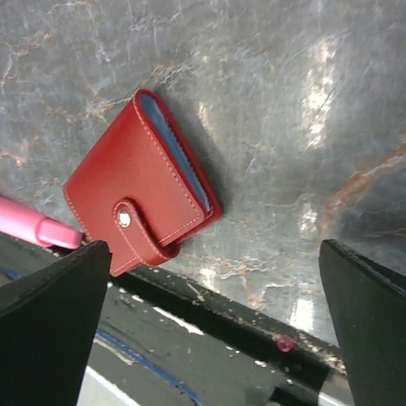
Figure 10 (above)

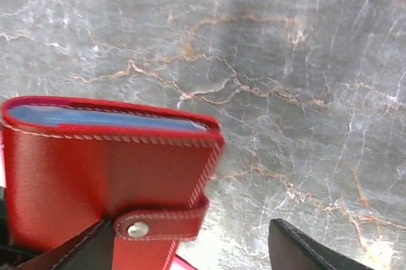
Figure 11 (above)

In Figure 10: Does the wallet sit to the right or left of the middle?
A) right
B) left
B) left
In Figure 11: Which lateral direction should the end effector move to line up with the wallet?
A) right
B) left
B) left
